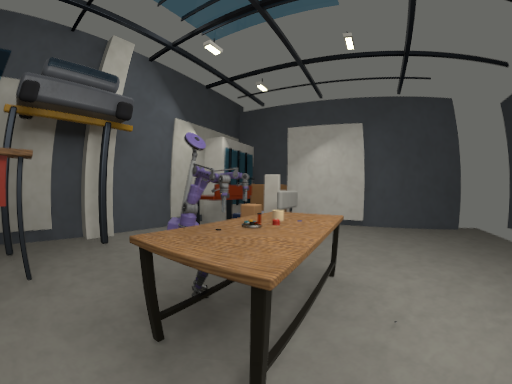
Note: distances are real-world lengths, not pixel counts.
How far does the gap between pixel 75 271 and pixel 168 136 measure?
15.136ft

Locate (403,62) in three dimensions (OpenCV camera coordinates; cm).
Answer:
(399.1, -350.4, 414.5)

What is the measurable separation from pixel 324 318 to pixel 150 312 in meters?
1.432

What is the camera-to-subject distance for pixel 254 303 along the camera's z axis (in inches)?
31.34

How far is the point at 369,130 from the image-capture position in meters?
6.305

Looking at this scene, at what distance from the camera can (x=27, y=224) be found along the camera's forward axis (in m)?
2.453

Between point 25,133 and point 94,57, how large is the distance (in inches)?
94.69

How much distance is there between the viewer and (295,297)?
207.4 cm

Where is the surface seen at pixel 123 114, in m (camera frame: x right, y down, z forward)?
(-2.413, -1.411, 3.252)

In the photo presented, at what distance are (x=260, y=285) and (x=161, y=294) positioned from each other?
176.1 centimetres

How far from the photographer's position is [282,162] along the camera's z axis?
7.879 m

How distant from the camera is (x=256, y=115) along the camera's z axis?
331.33 inches

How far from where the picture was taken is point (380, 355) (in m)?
1.023

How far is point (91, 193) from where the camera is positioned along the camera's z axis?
3.615 metres

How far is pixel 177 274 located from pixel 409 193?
6762 mm

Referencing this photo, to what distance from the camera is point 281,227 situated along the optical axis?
5.801 feet

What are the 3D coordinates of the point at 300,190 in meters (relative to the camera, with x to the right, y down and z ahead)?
(1.549, -0.052, 7.420)

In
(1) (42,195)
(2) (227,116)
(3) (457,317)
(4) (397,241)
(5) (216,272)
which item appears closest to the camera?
(5) (216,272)

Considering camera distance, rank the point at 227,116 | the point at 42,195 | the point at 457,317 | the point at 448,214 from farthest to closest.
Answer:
the point at 227,116 → the point at 448,214 → the point at 42,195 → the point at 457,317

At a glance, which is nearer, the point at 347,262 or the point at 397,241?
the point at 347,262

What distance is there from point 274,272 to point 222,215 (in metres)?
6.219

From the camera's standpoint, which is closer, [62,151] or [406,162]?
[62,151]

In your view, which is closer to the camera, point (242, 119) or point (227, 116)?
point (227, 116)
